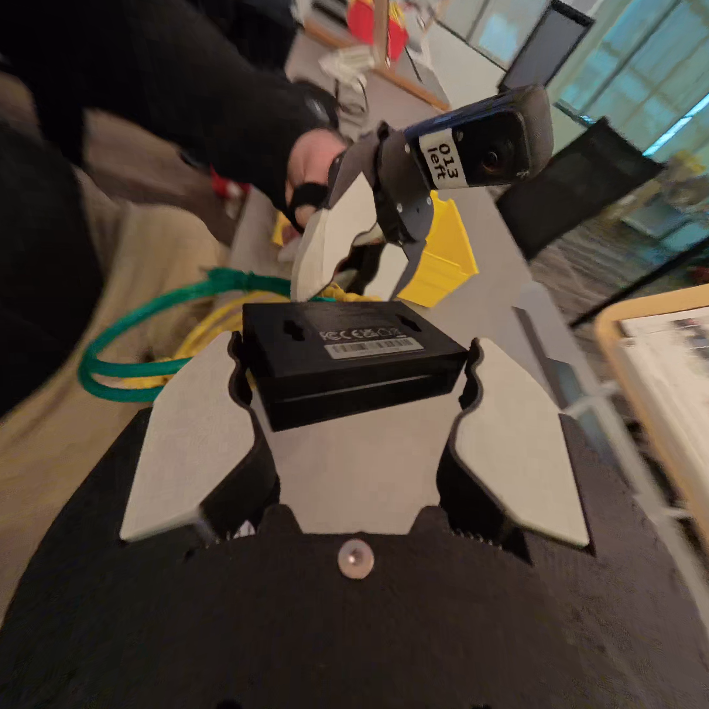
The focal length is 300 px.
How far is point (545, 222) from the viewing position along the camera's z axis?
3.730ft

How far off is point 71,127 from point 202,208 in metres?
1.13

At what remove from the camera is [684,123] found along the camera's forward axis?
14.163ft

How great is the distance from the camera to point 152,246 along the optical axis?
352 millimetres

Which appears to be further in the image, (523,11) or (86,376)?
(523,11)

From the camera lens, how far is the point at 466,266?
0.47 m

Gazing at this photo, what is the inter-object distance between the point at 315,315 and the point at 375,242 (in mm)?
129

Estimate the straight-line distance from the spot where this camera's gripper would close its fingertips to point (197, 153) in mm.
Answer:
262

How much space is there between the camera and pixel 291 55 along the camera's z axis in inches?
39.96

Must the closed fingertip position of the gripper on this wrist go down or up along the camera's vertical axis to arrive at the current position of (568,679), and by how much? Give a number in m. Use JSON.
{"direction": "down", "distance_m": 0.052}

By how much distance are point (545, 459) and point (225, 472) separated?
7.4cm

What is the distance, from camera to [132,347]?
0.31 meters

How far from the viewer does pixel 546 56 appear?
4.186 ft

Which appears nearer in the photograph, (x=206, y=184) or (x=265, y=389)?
(x=265, y=389)

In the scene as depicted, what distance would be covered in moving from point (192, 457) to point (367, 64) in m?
1.48

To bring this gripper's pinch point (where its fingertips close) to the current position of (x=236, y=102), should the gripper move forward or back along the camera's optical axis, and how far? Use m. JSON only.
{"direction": "forward", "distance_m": 0.096}

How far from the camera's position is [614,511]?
0.198 ft

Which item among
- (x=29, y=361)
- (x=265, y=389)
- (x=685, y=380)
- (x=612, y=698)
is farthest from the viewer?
(x=685, y=380)

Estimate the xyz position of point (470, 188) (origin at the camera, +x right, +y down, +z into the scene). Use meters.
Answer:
(0.388, -0.553, 0.993)

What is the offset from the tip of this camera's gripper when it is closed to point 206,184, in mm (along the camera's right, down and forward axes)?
(-750, -854, 1368)

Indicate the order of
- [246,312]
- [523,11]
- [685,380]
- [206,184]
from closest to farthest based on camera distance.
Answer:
[246,312] → [685,380] → [206,184] → [523,11]

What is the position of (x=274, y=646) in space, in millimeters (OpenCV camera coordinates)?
(-11, 40, 40)

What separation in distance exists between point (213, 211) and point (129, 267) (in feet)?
4.37

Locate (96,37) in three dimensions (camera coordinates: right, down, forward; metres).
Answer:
(-0.199, -0.245, 0.229)

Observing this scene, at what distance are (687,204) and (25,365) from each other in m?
7.26

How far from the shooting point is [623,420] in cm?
196.2

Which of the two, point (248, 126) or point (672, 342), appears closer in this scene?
point (248, 126)
